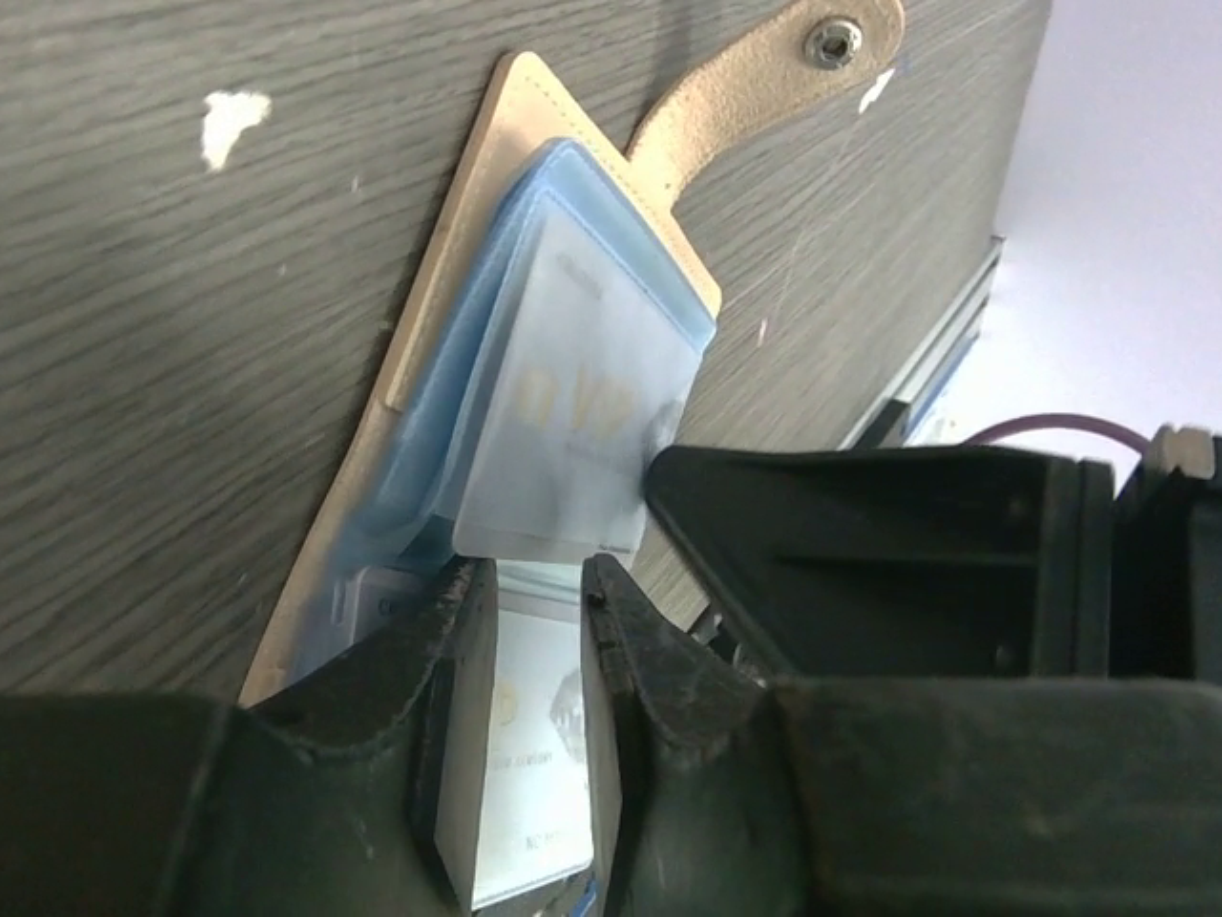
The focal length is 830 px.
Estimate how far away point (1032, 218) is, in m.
0.529
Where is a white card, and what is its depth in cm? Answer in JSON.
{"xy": [598, 363], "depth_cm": 15.8}
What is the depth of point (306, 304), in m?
0.109
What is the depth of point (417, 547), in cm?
13.8
